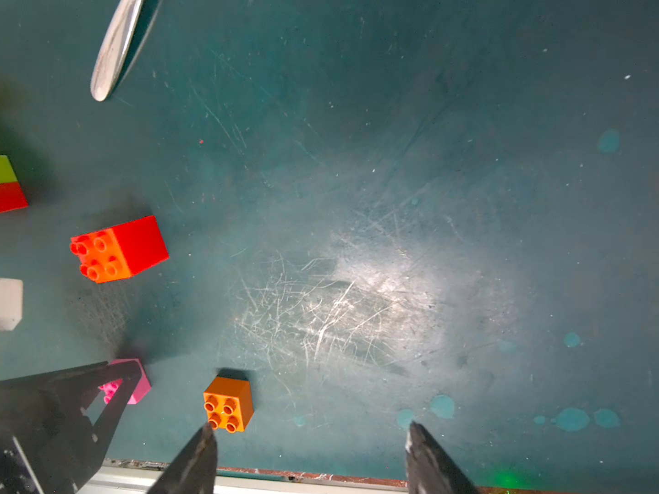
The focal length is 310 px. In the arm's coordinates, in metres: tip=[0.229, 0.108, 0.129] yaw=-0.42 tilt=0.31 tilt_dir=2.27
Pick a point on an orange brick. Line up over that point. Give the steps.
Orange brick: at (228, 404)
Going straight down, the gripper lands at: (354, 292)
Offset right in the picture ≈ -0.089 m
Offset up in the picture ≈ -0.090 m
Picture right, in the arm's axes = (cos(yaw), sin(yaw)) = (cos(-0.42), sin(-0.42)) = (0.913, -0.408)
Picture up, in the arm's axes = (-sin(yaw), cos(yaw)) = (0.408, 0.913)
Move = offset right × picture right + offset up × picture up = -0.089 × (0.913, -0.408) + (-0.090) × (0.408, 0.913) = (-0.118, -0.046) m
Target = tip + move = (0.229, 0.108) + (-0.118, -0.046) = (0.111, 0.062) m
Distance to move = √((-0.118)² + (-0.046)²) = 0.127 m
Lined up before moving (within 0.02 m)? 0.127 ≥ 0.02, so no
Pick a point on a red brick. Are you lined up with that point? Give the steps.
Red brick: at (120, 247)
Going straight down, the gripper lands at: (354, 292)
Offset right in the picture ≈ -0.153 m
Offset up in the picture ≈ 0.025 m
Picture right, in the arm's axes = (cos(yaw), sin(yaw)) = (cos(-0.42), sin(-0.42)) = (0.913, -0.408)
Picture up, in the arm's axes = (-sin(yaw), cos(yaw)) = (0.408, 0.913)
Move = offset right × picture right + offset up × picture up = -0.153 × (0.913, -0.408) + 0.025 × (0.408, 0.913) = (-0.129, 0.085) m
Target = tip + move = (0.229, 0.108) + (-0.129, 0.085) = (0.100, 0.193) m
Distance to move = √((-0.129)² + 0.085²) = 0.154 m
Lined up (within 0.02 m)? 0.154 ≥ 0.02, so no
